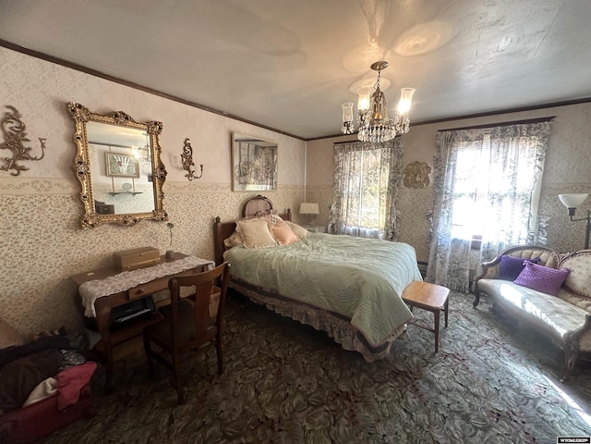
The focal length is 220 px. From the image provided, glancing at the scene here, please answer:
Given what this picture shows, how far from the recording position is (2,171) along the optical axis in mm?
1672

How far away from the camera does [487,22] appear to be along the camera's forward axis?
145 centimetres

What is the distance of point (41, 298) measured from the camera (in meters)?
1.88

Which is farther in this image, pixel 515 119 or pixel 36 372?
pixel 515 119

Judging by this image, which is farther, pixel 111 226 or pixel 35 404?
pixel 111 226

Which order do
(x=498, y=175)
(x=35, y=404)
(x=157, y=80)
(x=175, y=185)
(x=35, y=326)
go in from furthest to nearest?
1. (x=498, y=175)
2. (x=175, y=185)
3. (x=157, y=80)
4. (x=35, y=326)
5. (x=35, y=404)

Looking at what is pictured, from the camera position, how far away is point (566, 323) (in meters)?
1.86

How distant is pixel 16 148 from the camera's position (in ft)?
5.61

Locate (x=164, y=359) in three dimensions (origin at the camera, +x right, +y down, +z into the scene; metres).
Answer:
(-0.98, 1.03, 1.68)

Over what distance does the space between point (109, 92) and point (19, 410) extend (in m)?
2.50

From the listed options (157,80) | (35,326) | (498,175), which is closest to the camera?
(35,326)

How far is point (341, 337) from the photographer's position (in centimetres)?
215

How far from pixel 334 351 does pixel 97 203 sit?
104 inches

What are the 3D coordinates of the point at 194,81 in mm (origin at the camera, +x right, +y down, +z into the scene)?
(-1030, -1426, 2279)

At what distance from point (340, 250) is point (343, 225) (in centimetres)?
173

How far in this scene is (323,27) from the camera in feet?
4.88

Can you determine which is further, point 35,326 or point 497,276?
point 497,276

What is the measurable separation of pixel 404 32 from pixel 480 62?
932 mm

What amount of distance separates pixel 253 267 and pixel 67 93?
7.66ft

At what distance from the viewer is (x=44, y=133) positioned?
1.84m

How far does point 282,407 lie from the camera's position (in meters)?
1.59

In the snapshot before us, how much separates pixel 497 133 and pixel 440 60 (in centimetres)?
211

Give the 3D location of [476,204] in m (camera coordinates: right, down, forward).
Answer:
(2.73, -0.26, 3.37)
